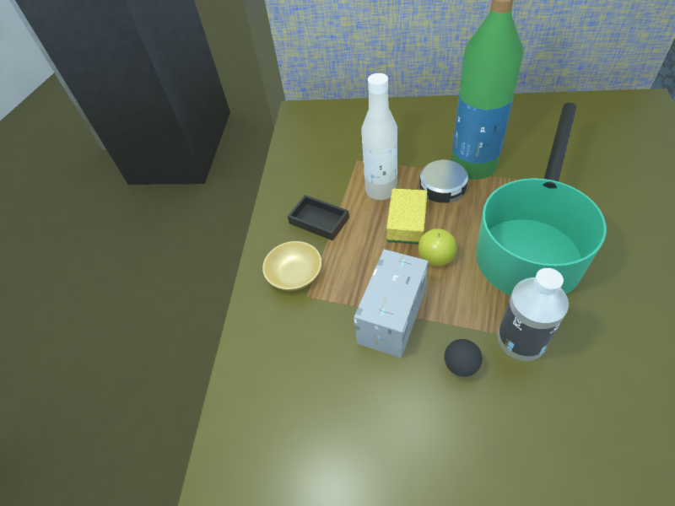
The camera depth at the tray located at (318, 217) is 86.3 cm.
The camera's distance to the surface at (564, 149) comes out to 76.6 cm.
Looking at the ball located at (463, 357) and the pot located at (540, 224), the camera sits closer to the ball.
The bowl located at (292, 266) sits 79.9 cm from the camera.
